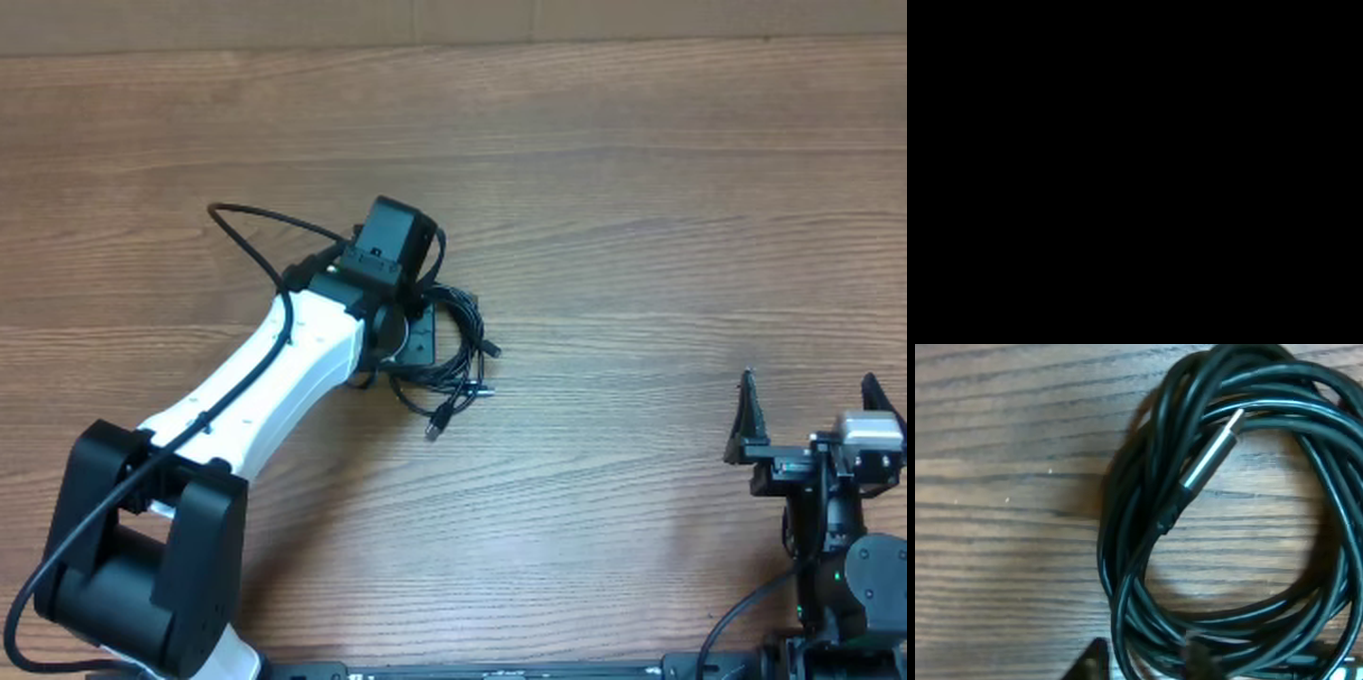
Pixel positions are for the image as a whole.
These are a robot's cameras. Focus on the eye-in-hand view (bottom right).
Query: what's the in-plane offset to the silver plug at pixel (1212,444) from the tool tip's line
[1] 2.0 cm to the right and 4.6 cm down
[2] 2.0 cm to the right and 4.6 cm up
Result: [2] 2.0 cm to the right and 4.6 cm up
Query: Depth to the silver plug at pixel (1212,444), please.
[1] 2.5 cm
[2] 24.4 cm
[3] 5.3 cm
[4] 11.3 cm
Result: [4] 11.3 cm
